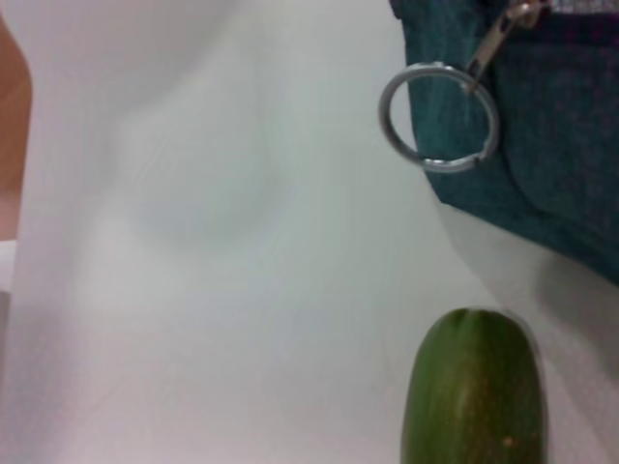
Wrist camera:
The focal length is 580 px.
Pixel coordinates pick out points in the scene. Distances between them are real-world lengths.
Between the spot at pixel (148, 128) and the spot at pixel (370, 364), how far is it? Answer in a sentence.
Going straight from the spot at pixel (370, 364) to the spot at pixel (148, 128) covers 0.143 m.
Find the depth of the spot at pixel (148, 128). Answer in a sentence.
The camera's distance to the spot at pixel (148, 128) comes out to 0.264 m.
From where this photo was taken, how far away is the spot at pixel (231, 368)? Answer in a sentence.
The depth at the spot at pixel (231, 368) is 0.232 m.
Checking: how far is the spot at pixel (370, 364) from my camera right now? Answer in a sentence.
Along the camera's viewing axis, the spot at pixel (370, 364) is 0.226 m out.
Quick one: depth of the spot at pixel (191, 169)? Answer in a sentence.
Seen from the camera, the spot at pixel (191, 169) lies at a depth of 0.257 m.
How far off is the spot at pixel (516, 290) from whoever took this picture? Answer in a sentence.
From the lens, the spot at pixel (516, 290) is about 0.225 m away.
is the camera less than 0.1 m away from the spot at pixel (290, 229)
no
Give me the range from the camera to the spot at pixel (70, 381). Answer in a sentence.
The spot at pixel (70, 381) sits 0.241 m from the camera.
